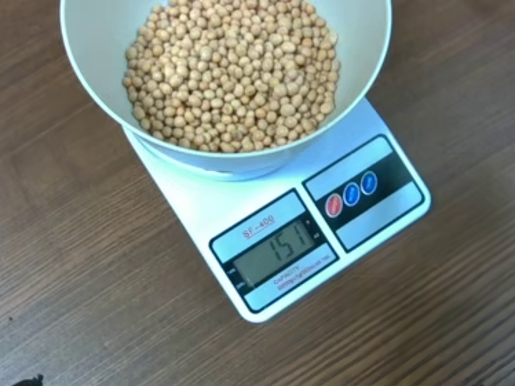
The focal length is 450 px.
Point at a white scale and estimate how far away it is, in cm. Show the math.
Pixel: (282, 226)
Opposite edges: (188, 232), (375, 112)
Apparent size = √((375 - 188)² + (232 - 112)²) = 222 px
Physical size ≈ 15.0 cm
Depth = focal length × physical size / apparent size = 450 × 15.0 / 222 = 30.4 cm
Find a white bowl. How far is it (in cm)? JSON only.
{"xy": [102, 22], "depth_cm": 25.1}
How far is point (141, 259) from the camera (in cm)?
30.3
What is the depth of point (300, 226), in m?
0.292
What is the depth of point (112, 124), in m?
0.319
